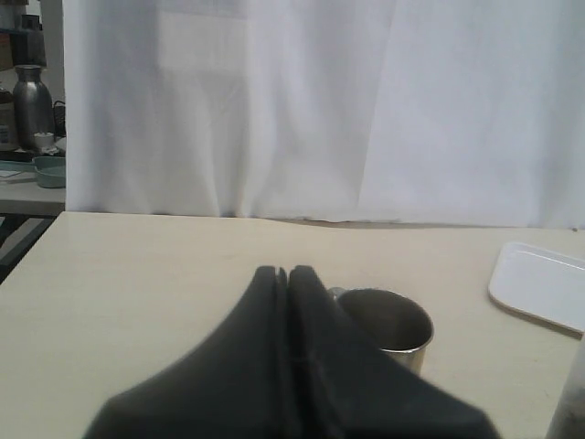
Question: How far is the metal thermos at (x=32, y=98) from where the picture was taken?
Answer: 0.93m

